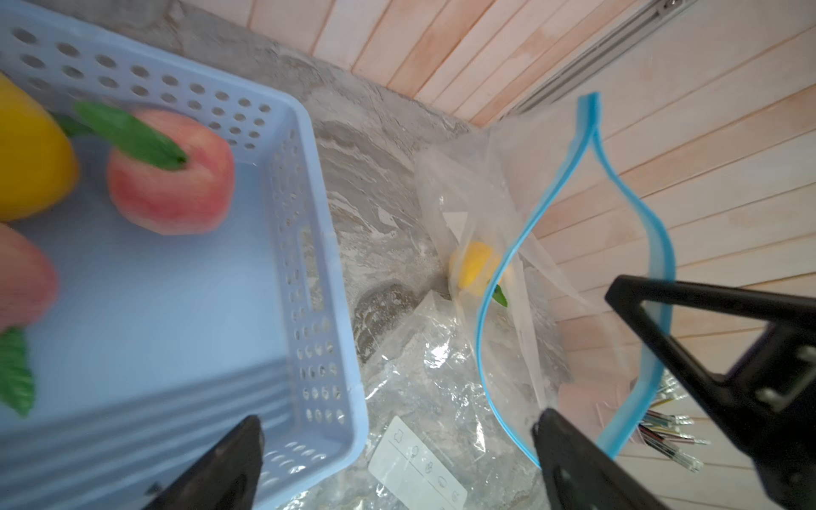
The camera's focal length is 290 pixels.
Jaw opening for the leaf seen at (111, 123), in millimeters? It's about 19 millimetres across.
Can you tell me which is farther away, the basket or the leaf seen at (111, 123)? My answer is the basket.
